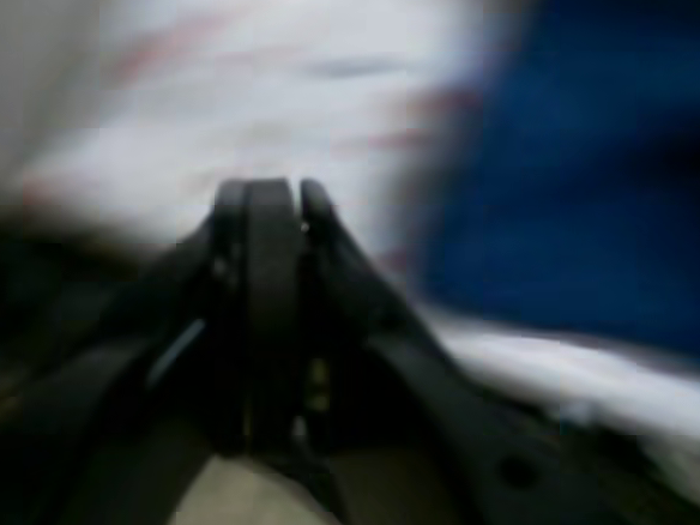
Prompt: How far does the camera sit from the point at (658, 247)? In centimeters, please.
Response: roughly 21.2 cm

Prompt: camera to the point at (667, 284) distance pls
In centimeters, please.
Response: roughly 21.1 cm

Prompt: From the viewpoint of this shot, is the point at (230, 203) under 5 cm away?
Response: no

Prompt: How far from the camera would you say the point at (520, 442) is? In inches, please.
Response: roughly 2.7 in

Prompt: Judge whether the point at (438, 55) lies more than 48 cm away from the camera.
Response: no

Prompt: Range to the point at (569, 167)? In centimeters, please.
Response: roughly 21.4 cm

